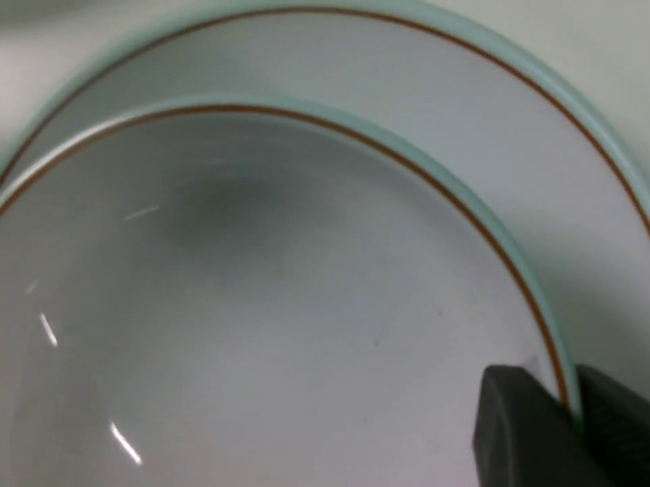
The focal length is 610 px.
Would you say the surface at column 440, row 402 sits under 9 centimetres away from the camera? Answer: no
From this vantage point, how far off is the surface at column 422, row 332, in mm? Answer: 146 millimetres
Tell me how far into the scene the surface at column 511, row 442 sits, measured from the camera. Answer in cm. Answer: 8.4 centimetres
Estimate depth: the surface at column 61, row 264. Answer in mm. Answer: 146 millimetres
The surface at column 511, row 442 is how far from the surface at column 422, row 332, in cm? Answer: 6.2 centimetres
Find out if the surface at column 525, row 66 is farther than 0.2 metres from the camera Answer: no
